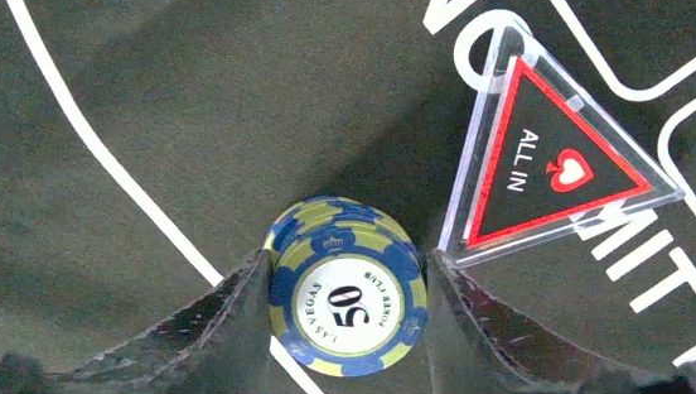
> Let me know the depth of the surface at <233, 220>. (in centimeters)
It's 16.1 cm away.
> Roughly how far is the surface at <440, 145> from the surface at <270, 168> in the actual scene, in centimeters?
It comes to 4.9 cm.
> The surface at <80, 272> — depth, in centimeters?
That's 16.5 cm.
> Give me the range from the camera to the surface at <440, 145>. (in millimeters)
About 155 mm from the camera.
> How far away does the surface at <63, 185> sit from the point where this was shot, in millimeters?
Its depth is about 158 mm.
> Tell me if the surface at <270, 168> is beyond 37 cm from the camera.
No
